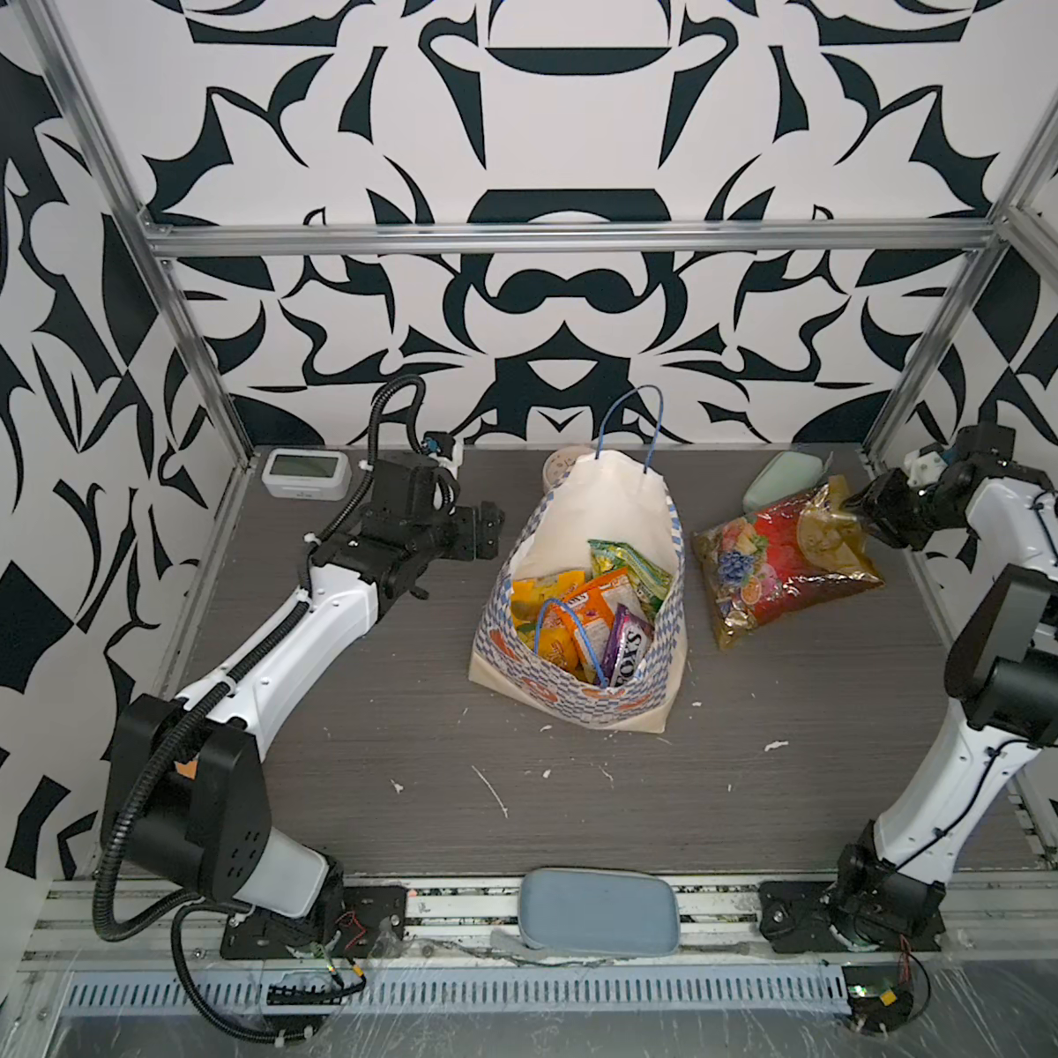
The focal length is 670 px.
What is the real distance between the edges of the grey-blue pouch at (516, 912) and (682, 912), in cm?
18.3
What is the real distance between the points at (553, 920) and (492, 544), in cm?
41.7
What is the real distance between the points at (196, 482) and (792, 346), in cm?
102.9
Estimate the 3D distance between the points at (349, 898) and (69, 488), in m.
0.60
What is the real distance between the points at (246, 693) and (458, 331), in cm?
77.2
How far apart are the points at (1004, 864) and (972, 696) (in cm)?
40.5
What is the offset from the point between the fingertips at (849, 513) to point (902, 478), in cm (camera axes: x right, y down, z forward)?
2.4, -4.6, -9.4
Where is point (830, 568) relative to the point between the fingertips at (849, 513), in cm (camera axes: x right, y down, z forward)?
-5.3, 7.5, -5.8
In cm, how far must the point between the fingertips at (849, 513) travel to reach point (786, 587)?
15.7
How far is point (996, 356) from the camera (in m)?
0.96
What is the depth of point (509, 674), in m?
0.88
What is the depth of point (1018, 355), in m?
0.92
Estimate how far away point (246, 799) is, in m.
0.45
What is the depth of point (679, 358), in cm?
113.7
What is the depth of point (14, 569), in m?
0.74
